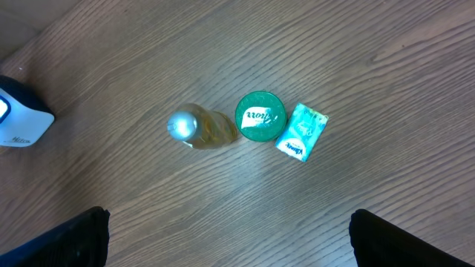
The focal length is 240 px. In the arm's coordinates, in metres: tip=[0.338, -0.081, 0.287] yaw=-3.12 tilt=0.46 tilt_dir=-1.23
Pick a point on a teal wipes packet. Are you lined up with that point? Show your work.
Teal wipes packet: pixel (297, 139)
Where the gripper would land: (265, 155)
Error right in the picture ≈ 0.049 m
Error up in the picture ≈ 0.026 m
Picture right, in the arm's axes = (cos(yaw), sin(yaw)) = (cos(-3.12), sin(-3.12)) = (-1.000, -0.022)
Picture up, in the arm's axes = (-sin(yaw), cos(yaw)) = (0.022, -1.000)
Move = error right × picture right + error up × picture up = 0.049 × (-1.000, -0.022) + 0.026 × (0.022, -1.000) = (-0.048, -0.027) m
Target = tip + move = (0.338, -0.081) + (-0.048, -0.027) = (0.290, -0.108) m
Distance to move = √((-0.048)² + (-0.027)²) = 0.055 m
Lined up (within 0.02 m)? 0.055 ≥ 0.02, so no
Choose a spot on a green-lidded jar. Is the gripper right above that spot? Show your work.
Green-lidded jar: pixel (261, 116)
Where the gripper would land: (265, 155)
Error right in the picture ≈ -0.001 m
Error up in the picture ≈ 0.057 m
Picture right, in the arm's axes = (cos(yaw), sin(yaw)) = (cos(-3.12), sin(-3.12)) = (-1.000, -0.022)
Picture up, in the arm's axes = (-sin(yaw), cos(yaw)) = (0.022, -1.000)
Move = error right × picture right + error up × picture up = -0.001 × (-1.000, -0.022) + 0.057 × (0.022, -1.000) = (0.002, -0.057) m
Target = tip + move = (0.338, -0.081) + (0.002, -0.057) = (0.340, -0.138) m
Distance to move = √(0.002² + (-0.057)²) = 0.057 m
Lined up (within 0.02 m)? 0.057 ≥ 0.02, so no
